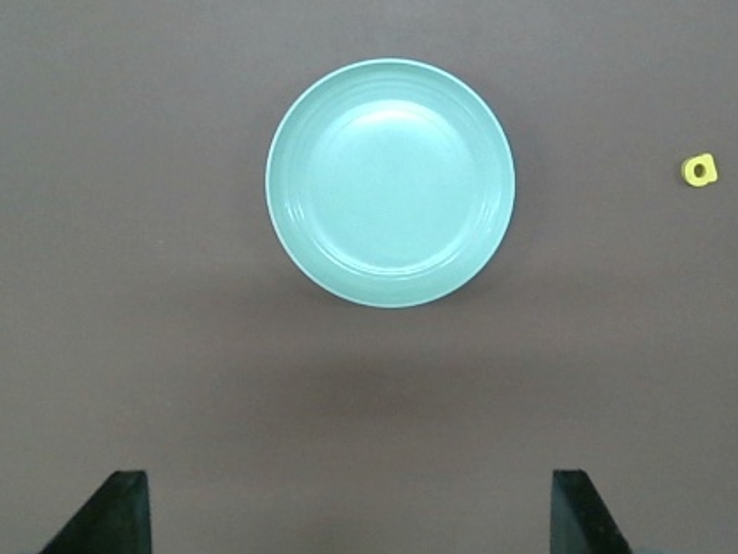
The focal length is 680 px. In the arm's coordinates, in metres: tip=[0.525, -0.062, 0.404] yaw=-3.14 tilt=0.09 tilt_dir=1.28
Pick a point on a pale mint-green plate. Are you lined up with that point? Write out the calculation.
Pale mint-green plate: at (387, 171)
Spot straight below the gripper: (395, 217)
Gap right in the picture ≈ -0.006 m
Gap up in the picture ≈ 0.037 m
Picture right, in the arm's axes = (cos(yaw), sin(yaw)) = (cos(-3.14), sin(-3.14)) = (-1.000, -0.002)
Picture up, in the arm's axes = (-sin(yaw), cos(yaw)) = (0.002, -1.000)
Move = gap right × picture right + gap up × picture up = -0.006 × (-1.000, -0.002) + 0.037 × (0.002, -1.000) = (0.006, -0.037) m
Target = tip + move = (0.525, -0.062) + (0.006, -0.037) = (0.531, -0.099) m
Distance to move = √(0.006² + (-0.037)²) = 0.037 m
Lined up (within 0.02 m)? 0.037 ≥ 0.02, so no
